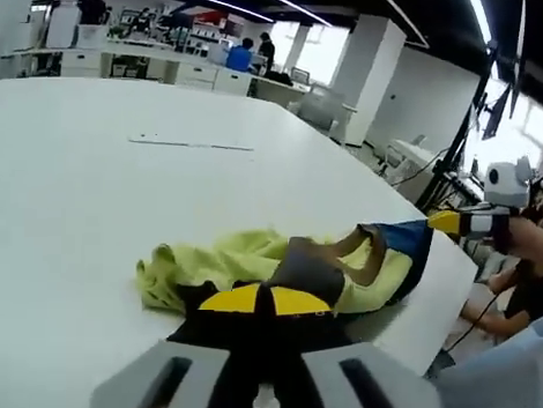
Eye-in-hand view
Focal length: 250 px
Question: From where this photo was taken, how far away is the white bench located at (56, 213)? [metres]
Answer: 0.216

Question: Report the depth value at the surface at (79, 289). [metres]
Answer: 0.168

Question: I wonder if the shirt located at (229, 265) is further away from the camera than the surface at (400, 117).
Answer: no

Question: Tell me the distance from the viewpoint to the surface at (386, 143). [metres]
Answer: 4.629

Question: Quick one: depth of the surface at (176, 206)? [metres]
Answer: 0.322

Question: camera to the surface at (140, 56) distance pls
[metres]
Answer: 1.709

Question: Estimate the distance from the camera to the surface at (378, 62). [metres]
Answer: 3.475

